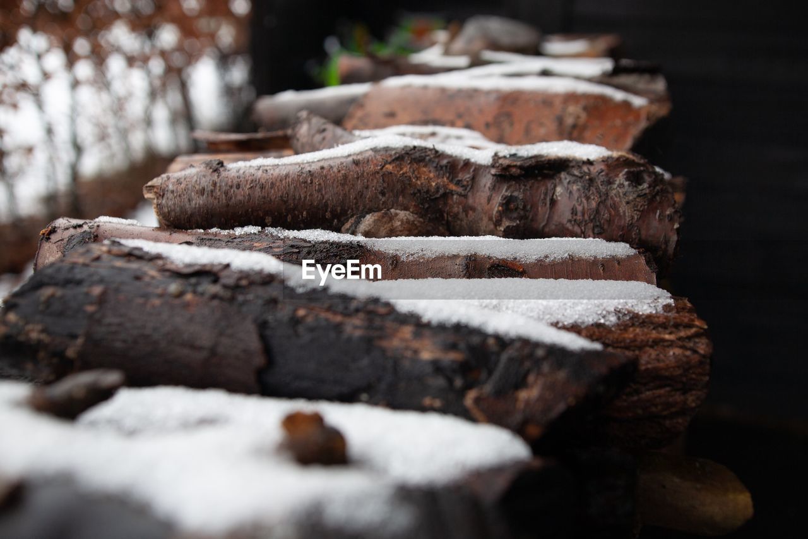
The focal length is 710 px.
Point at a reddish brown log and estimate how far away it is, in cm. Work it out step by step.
Pixel: (340, 253)
Endpoints: (40, 238), (655, 282)
Size in pixels = √((655 − 40)² + (282 − 238)²) = 617 px
Physical size ≈ 31.9 cm
Distance = focal length × physical size ÷ size in pixels = 710 × 31.9 ÷ 617 = 36.7 cm
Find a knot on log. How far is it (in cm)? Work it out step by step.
Pixel: (77, 392)
Endpoints: (31, 406), (125, 377)
Size in pixels = √((125 − 31)² + (406 − 377)²) = 98 px
Physical size ≈ 3.8 cm
Distance = focal length × physical size ÷ size in pixels = 710 × 3.8 ÷ 98 = 27.5 cm
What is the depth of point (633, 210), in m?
0.388
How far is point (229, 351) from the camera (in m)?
0.287
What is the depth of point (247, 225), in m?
0.408
